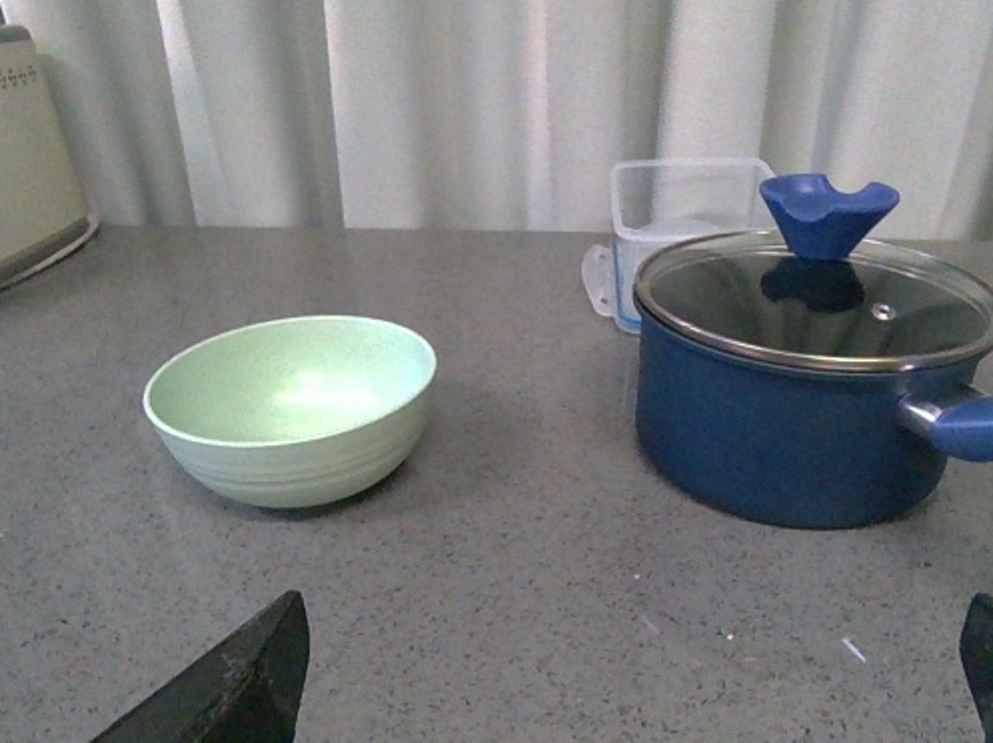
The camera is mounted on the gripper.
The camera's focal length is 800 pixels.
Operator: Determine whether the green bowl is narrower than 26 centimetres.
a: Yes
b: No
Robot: a: Yes
